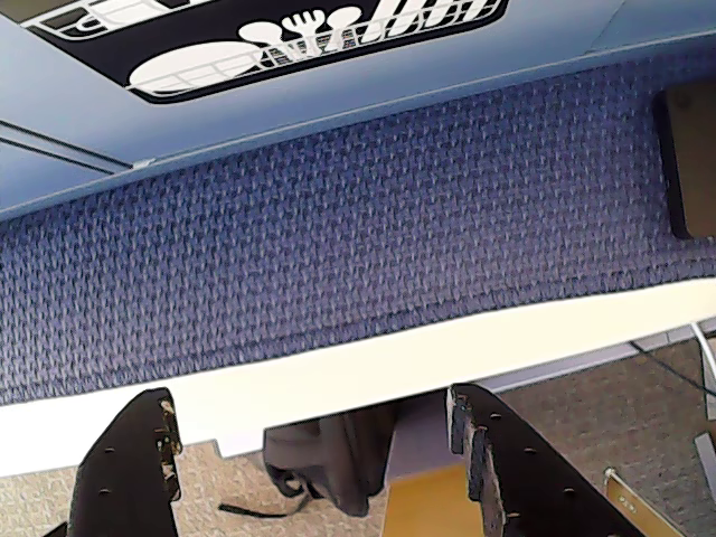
distance from camera to pixel (288, 234)? Measure in meters. Digits only.
Answer: 0.299
Tell me the distance from the viewpoint to pixel (141, 339). Measure in meters. Digits only.
Answer: 0.305
How distant is pixel (141, 339) from pixel (261, 337)? Measure in meters. Digits only.
Answer: 0.051
Pixel (104, 285) is how far from pixel (565, 79)? Measure in meters. Digits only.
Answer: 0.208
From where this photo was taken, how far away is pixel (303, 317)? Measure in meters. Digits only.
Answer: 0.303
Depth to pixel (104, 285), please. Measure in meters. Digits only.
Answer: 0.303
Find the distance between pixel (180, 270) and the camera. Measure in meters. Digits only.
Answer: 0.301
Depth of pixel (261, 337) from the viewer? Measure in meters. Digits only.
Answer: 0.305
